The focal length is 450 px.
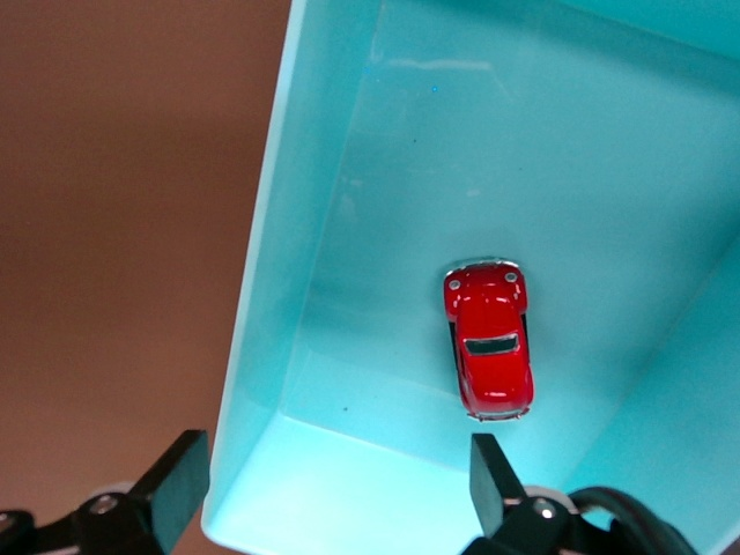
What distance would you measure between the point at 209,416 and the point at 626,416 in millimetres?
300

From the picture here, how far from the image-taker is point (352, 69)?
0.732 feet

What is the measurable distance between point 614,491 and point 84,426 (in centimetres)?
39.9

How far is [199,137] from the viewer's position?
254mm

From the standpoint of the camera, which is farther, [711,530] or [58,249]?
[58,249]

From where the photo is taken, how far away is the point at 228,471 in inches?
10.32

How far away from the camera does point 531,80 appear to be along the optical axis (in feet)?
0.76

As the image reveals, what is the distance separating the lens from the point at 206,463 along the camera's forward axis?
0.486 feet

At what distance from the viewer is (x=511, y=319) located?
0.851 ft

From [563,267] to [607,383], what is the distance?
0.09 meters

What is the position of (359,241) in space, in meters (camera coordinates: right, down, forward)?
(-0.009, -0.024, 0.280)

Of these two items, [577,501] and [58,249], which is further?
[58,249]

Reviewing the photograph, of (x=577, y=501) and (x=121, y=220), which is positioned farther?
(x=121, y=220)

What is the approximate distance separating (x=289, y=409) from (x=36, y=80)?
26.4 cm

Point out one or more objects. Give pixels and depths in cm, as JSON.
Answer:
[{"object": "red beetle toy", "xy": [488, 338], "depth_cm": 26.1}, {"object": "blue box", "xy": [348, 174], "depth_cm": 26.5}]

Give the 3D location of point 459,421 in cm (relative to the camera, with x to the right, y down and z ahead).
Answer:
(6.3, 10.4, 32.5)

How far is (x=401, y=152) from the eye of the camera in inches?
10.07

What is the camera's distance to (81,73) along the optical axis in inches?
9.75
